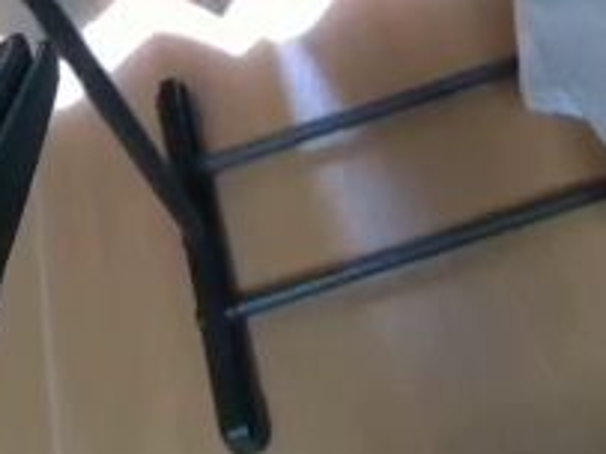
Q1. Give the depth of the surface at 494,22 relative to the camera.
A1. 38.5 inches.

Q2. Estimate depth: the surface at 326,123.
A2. 38.0 inches.

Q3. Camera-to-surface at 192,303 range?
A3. 36.1 inches.

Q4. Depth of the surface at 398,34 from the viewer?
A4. 39.5 inches.

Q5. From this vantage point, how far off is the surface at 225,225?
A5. 37.3 inches.

